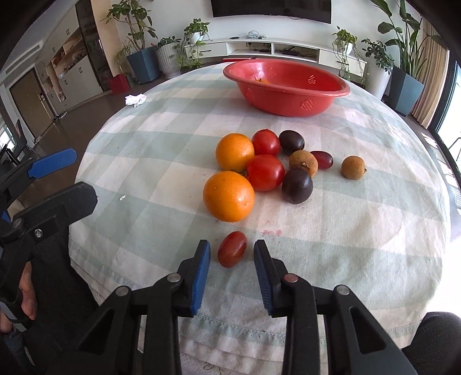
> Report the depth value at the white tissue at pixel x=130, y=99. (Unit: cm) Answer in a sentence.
The camera sees the white tissue at pixel x=130, y=99 at a depth of 28.4 cm.
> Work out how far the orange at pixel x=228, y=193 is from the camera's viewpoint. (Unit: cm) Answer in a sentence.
From where the picture was taken, the orange at pixel x=228, y=193 is about 11.9 cm away.
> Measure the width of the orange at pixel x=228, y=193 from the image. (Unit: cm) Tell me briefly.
Width-wise, the orange at pixel x=228, y=193 comes in at 3.9 cm.
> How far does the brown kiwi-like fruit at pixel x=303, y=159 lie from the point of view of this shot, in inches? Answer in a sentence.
The brown kiwi-like fruit at pixel x=303, y=159 is at a depth of 5.7 in.
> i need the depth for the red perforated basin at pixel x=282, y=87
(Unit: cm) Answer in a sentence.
From the viewpoint of this photo, the red perforated basin at pixel x=282, y=87 is 15.7 cm away.
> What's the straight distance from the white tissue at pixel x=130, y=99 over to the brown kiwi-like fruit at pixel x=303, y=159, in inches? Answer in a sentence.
A straight line from the white tissue at pixel x=130, y=99 to the brown kiwi-like fruit at pixel x=303, y=159 would be 14.1 in long.
